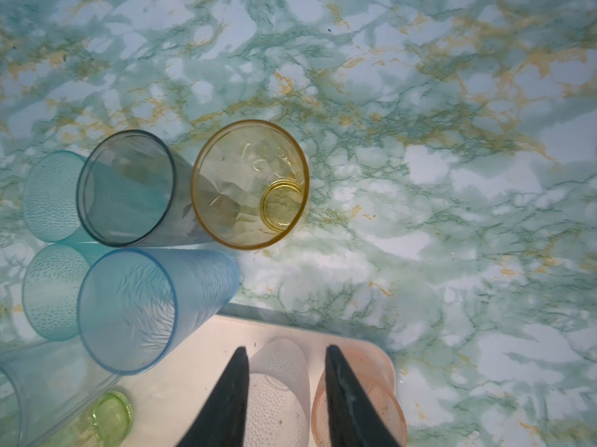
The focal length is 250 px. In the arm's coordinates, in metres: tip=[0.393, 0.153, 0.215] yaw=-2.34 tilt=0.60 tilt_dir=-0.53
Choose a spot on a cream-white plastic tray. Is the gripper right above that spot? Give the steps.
Cream-white plastic tray: at (167, 393)
Where the gripper would land: (311, 283)
Error right in the picture ≈ -0.182 m
Error up in the picture ≈ -0.129 m
Picture right, in the arm's axes = (cos(yaw), sin(yaw)) = (cos(-2.34), sin(-2.34)) = (-0.696, -0.718)
Picture up, in the arm's axes = (-sin(yaw), cos(yaw)) = (0.718, -0.696)
Move = error right × picture right + error up × picture up = -0.182 × (-0.696, -0.718) + (-0.129) × (0.718, -0.696) = (0.034, 0.220) m
Target = tip + move = (0.393, 0.153) + (0.034, 0.220) = (0.427, 0.373) m
Distance to move = √(0.034² + 0.220²) = 0.223 m
Lined up (within 0.02 m)? 0.223 ≥ 0.02, so no
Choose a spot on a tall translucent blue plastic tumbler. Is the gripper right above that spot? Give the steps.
Tall translucent blue plastic tumbler: at (182, 291)
Where the gripper would land: (311, 283)
Error right in the picture ≈ -0.086 m
Error up in the picture ≈ 0.010 m (measured in the arm's xy plane; from this camera angle, the point appears below the landing spot)
Picture right, in the arm's axes = (cos(yaw), sin(yaw)) = (cos(-2.34), sin(-2.34)) = (-0.696, -0.718)
Picture up, in the arm's axes = (-sin(yaw), cos(yaw)) = (0.718, -0.696)
Move = error right × picture right + error up × picture up = -0.086 × (-0.696, -0.718) + 0.010 × (0.718, -0.696) = (0.067, 0.055) m
Target = tip + move = (0.393, 0.153) + (0.067, 0.055) = (0.460, 0.208) m
Distance to move = √(0.067² + 0.055²) = 0.087 m
Lined up (within 0.02 m)? 0.087 ≥ 0.02, so no
